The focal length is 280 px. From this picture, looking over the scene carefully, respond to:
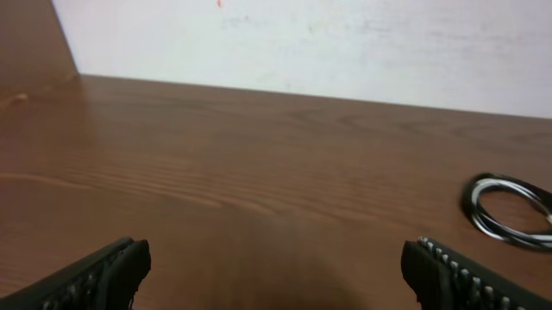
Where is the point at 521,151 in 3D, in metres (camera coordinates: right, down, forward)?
(0.398, -0.005, 0.454)

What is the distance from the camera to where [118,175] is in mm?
358

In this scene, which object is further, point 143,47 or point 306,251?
point 143,47

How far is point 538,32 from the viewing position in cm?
48.5

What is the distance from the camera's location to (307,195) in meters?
0.345

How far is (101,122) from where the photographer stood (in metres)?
0.464

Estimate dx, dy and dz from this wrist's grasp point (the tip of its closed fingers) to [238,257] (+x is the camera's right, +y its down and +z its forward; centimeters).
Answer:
(-3.7, 6.5, 17.4)

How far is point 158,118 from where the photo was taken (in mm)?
487

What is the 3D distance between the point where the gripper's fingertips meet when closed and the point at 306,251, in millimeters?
196

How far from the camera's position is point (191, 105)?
0.532 meters

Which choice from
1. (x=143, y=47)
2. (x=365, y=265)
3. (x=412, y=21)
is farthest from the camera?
(x=143, y=47)

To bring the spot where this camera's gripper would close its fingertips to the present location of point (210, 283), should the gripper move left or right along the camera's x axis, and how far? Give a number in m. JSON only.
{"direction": "left", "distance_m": 0.059}

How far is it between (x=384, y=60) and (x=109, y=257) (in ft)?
1.873

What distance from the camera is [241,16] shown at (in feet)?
1.746

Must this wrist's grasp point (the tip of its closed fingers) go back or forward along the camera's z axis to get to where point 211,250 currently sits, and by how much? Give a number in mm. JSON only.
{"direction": "forward", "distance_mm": 179}

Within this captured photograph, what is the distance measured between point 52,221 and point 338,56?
51.3 cm

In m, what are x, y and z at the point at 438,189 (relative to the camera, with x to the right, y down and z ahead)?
(0.212, 0.045, 0.368)

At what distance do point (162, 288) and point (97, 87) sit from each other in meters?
0.511

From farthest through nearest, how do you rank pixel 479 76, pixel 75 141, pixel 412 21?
pixel 479 76, pixel 412 21, pixel 75 141

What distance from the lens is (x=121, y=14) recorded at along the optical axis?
0.558m

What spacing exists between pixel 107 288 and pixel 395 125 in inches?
20.31

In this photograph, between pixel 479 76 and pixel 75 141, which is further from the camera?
pixel 479 76

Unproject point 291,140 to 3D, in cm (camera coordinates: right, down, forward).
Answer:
(2.0, -2.3, 44.7)

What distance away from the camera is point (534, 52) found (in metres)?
0.503

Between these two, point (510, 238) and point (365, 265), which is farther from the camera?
point (510, 238)

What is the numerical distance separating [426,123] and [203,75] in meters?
0.461

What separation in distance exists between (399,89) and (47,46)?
72.4 cm
